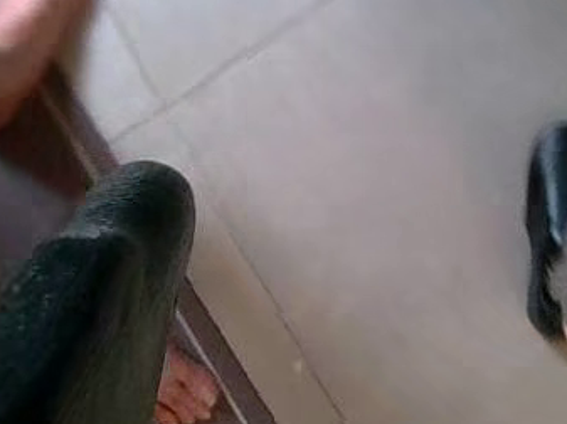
(1) Please tell me the depth of point [59, 320] as seen from the camera. Tell me briefly.
Solution: Maybe 0.066 m.
(2) how far point [229, 418] from point [359, 187]
Tell me briefly.
Solution: Approximately 0.265 m.
(3) Camera-to-point [192, 214] range? Tell me briefly.
Solution: Looks like 0.107 m.
(4) Any idea how far point [335, 31] is from point [192, 214]? Answer in a sentence.
Solution: I'd say 0.576 m.
(5) Estimate the camera's range to point [359, 187]. Answer in a sentence.
Solution: I'd estimate 0.667 m.
(6) What is the direct line distance between point [226, 325] and point [59, 320]? Tell me briefly.
Solution: Estimated: 0.642 m.
